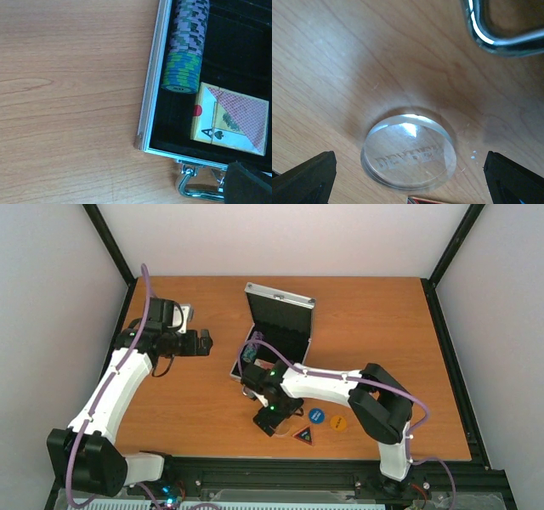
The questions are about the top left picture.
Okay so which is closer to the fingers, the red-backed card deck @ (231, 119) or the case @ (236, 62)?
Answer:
the red-backed card deck
